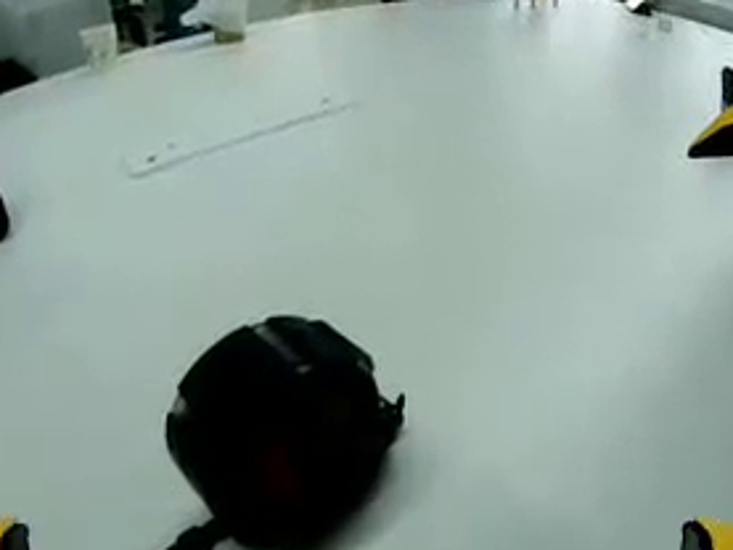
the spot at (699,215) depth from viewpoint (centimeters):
46
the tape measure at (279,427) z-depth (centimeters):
19
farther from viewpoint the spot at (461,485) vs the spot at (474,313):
spot at (474,313)
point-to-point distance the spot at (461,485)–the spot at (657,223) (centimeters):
32
